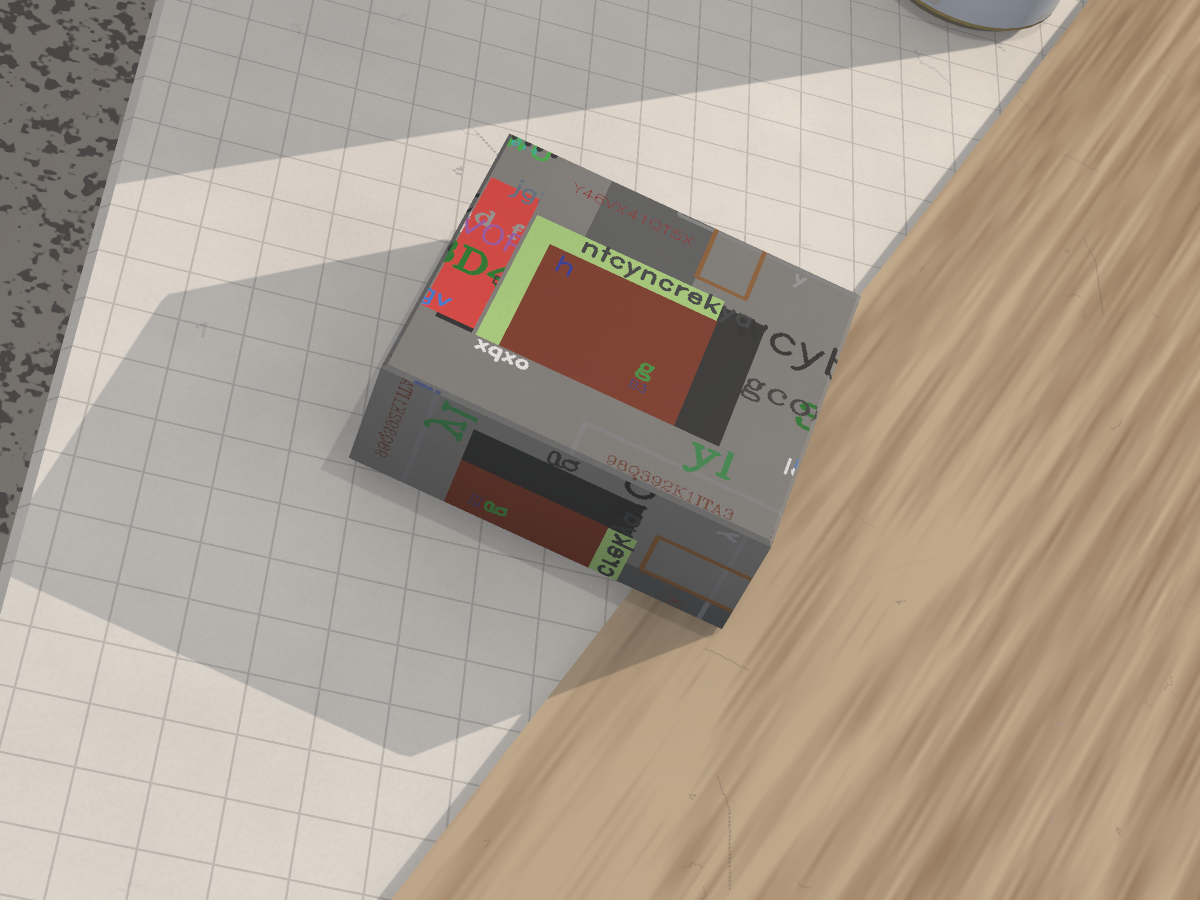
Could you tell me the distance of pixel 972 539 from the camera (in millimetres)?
495

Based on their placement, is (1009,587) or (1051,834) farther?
(1009,587)

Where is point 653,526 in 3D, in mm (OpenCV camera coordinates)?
(10, 14, 446)

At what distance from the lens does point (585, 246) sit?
1.550 ft

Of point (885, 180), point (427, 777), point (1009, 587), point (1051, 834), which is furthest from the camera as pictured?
point (885, 180)

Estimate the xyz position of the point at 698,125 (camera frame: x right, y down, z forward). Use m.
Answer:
(0.022, -0.074, 0.552)

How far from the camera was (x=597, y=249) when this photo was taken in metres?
0.473

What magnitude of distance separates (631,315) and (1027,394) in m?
0.107

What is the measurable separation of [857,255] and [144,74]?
6.31 inches

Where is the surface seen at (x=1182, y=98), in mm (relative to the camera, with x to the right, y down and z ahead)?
(146, -88, 609)

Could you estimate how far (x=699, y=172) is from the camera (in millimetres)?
542

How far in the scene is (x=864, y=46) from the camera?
58.7cm

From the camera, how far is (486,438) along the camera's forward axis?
1.456 feet

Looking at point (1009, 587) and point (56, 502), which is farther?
point (1009, 587)

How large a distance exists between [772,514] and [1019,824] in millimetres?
76

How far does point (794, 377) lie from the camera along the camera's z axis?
46.8 cm

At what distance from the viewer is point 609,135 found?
541mm

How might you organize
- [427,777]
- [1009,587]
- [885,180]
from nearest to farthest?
[427,777] → [1009,587] → [885,180]

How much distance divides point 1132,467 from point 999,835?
10.6 centimetres

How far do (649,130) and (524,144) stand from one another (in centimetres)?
6.7

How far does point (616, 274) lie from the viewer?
18.52 inches
